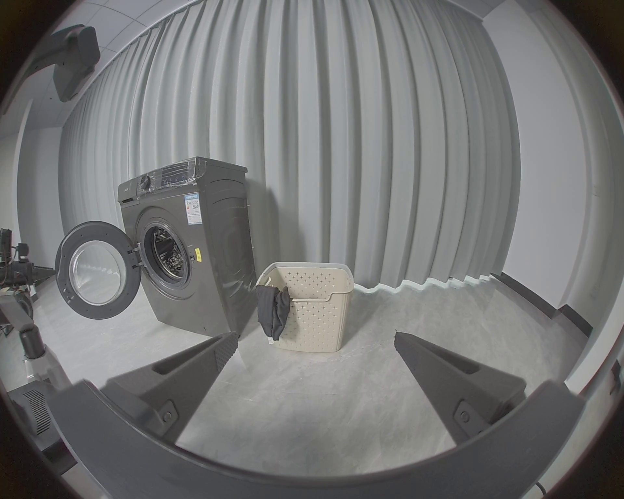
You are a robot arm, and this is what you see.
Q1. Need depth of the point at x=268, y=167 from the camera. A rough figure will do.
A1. The z-distance from the camera to the point at x=268, y=167 is 0.99 meters.

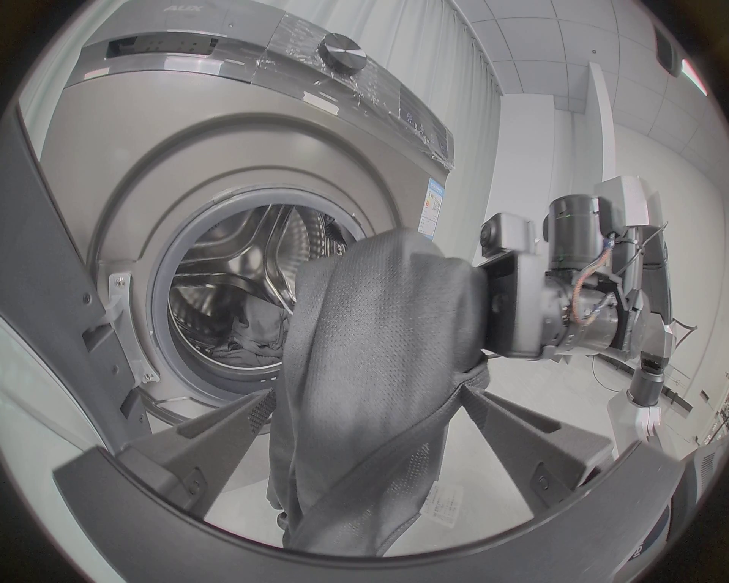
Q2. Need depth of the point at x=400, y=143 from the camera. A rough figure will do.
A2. The z-distance from the camera to the point at x=400, y=143 is 0.25 meters.

